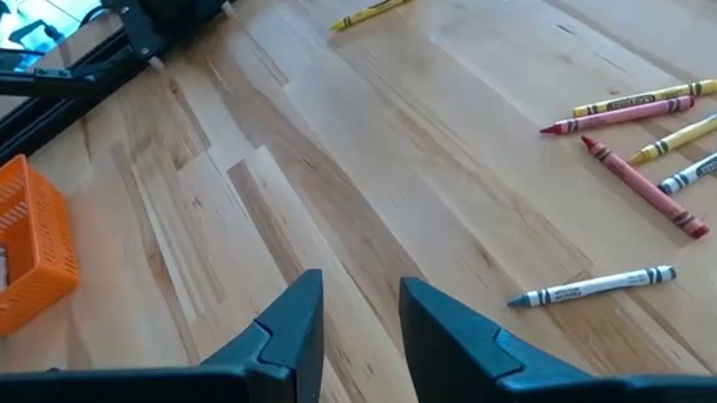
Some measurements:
Query: With 12 o'clock as straight ahead, which is closer to the direction of the red crayon @ (617,165) for a viewer in front of the camera looking back at it: 9 o'clock or 3 o'clock?
A: 3 o'clock
B: 9 o'clock
Result: B: 9 o'clock
Query: A time-of-flight sensor at the camera times light round trips. Which gives the longer round trip: the yellow crayon @ (372,11) or the red crayon @ (617,165)?
A: the yellow crayon
B: the red crayon
Result: A: the yellow crayon
Query: Does nudging the yellow crayon @ (372,11) on its right side, as the camera sees it, move it closer or farther, relative to the red crayon @ (617,165)?
A: closer
B: farther
Result: B: farther
